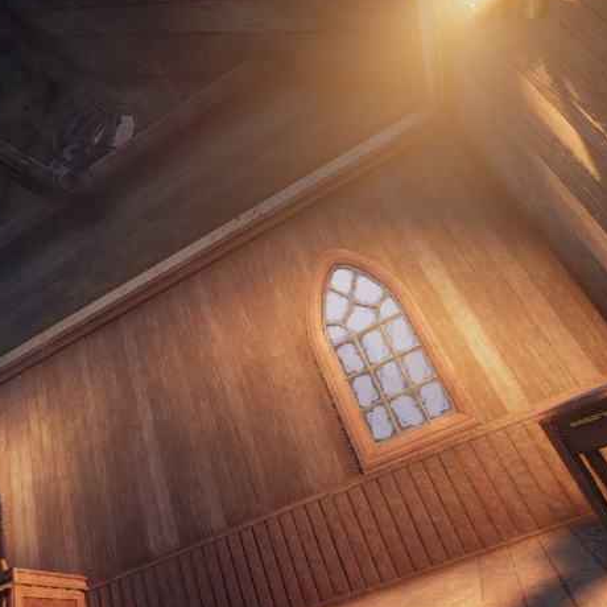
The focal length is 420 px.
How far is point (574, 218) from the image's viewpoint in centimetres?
337

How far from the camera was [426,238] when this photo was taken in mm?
4587

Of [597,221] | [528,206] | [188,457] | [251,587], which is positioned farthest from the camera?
[188,457]

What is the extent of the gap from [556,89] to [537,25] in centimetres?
40

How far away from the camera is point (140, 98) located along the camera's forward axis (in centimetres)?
671

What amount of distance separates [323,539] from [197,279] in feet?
10.5

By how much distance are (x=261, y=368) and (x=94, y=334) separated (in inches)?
104

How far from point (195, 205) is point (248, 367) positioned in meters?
2.45

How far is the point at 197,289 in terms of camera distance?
5.41m

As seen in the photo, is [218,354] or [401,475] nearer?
[401,475]

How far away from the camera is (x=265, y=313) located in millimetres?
5021

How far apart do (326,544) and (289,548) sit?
0.38 m

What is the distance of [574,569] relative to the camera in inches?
114

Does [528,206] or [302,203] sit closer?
[528,206]

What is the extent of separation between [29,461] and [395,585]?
15.8 ft

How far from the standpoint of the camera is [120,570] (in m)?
4.92

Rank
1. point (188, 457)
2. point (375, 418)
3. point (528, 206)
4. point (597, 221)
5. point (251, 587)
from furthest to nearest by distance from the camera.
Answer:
point (375, 418)
point (188, 457)
point (251, 587)
point (528, 206)
point (597, 221)

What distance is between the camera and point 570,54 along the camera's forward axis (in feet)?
7.59

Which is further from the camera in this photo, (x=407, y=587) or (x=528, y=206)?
(x=528, y=206)

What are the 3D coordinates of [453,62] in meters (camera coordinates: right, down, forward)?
(1.37, -2.23, 3.79)

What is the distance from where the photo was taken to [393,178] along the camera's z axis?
4.86 meters

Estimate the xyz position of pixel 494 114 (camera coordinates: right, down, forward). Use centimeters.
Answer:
(163, -165, 362)

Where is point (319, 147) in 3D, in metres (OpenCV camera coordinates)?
(0.20, -2.04, 5.32)
